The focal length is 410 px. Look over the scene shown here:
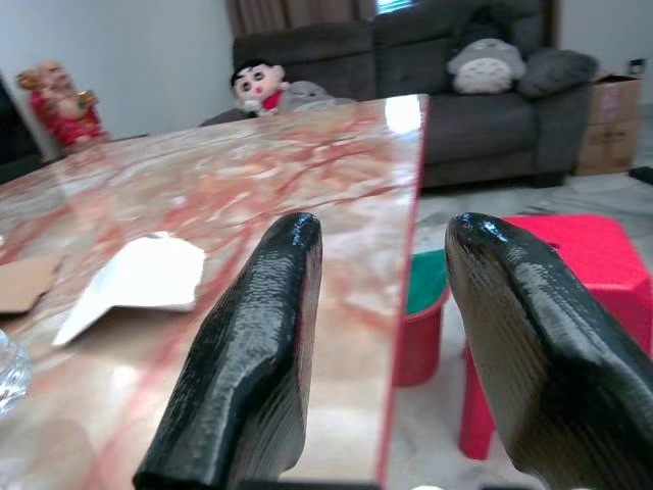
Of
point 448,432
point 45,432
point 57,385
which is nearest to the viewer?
point 45,432

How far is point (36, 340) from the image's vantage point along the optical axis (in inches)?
11.38

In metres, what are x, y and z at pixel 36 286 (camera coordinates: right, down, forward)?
(-0.250, 0.041, 0.353)

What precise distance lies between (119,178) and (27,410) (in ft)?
1.64

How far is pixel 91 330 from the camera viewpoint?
0.29 meters

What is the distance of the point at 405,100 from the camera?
2.490 ft

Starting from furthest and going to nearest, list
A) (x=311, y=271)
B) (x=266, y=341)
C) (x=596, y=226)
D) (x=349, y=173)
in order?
(x=596, y=226)
(x=349, y=173)
(x=311, y=271)
(x=266, y=341)

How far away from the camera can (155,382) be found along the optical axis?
23.1 centimetres

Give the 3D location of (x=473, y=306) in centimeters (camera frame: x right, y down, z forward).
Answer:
(3.0, 1.4, 8.2)

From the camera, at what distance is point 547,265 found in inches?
2.64

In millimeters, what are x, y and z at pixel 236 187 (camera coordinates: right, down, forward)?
(-109, -63, 500)

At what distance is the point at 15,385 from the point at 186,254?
0.14 metres

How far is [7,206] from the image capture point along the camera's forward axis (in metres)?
0.65

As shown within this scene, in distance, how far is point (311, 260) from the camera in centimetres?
7.9

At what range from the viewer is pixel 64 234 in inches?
18.66

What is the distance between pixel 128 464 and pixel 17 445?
0.232 feet

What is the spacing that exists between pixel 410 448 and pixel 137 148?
0.86 m

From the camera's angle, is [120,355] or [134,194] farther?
[134,194]

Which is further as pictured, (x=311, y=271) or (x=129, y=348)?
(x=129, y=348)

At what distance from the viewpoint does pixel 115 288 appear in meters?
0.28

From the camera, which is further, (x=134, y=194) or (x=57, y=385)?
(x=134, y=194)

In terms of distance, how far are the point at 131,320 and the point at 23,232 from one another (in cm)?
33.6

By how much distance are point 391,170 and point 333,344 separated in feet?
0.87
